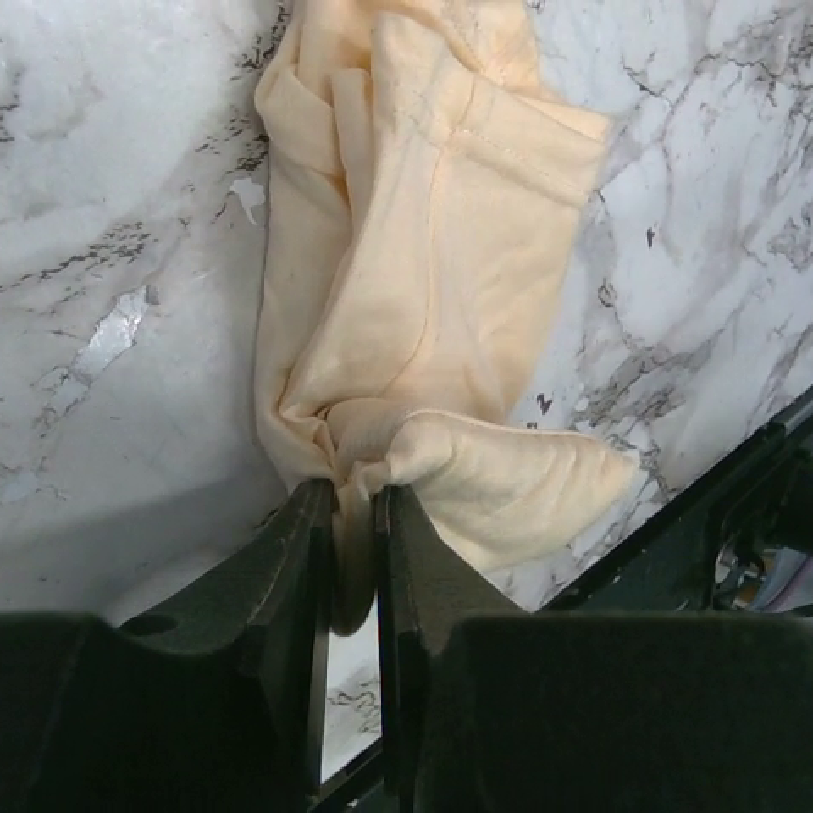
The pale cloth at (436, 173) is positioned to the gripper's right.
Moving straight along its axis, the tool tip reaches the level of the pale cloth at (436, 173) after 4.7 cm.
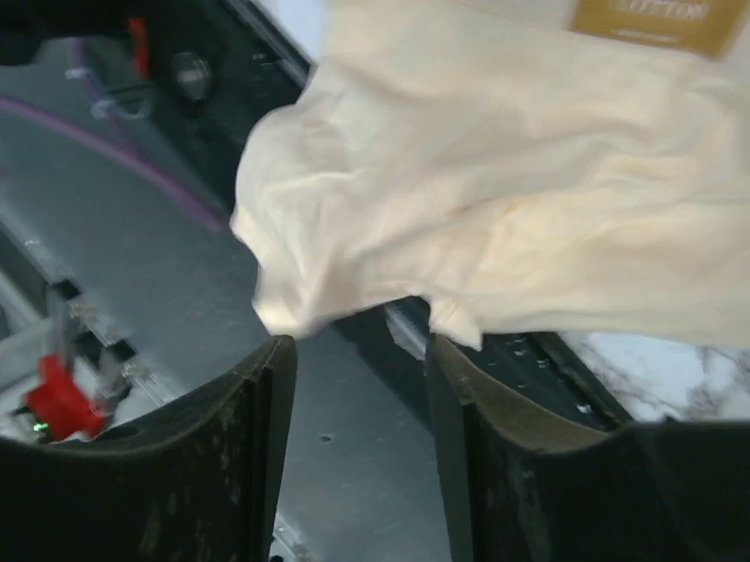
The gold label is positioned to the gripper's right.
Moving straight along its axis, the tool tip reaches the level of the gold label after 8.9 cm.
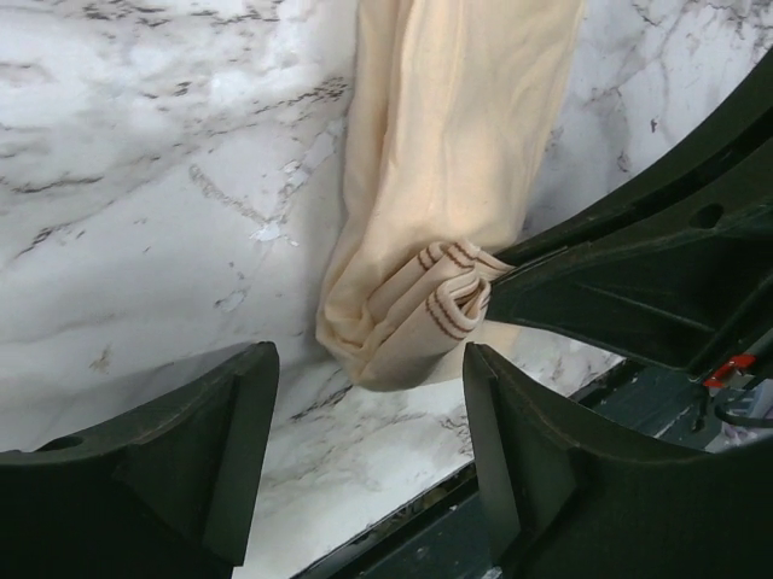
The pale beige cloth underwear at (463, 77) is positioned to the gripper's right.
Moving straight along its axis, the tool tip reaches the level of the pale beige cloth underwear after 6.9 cm.
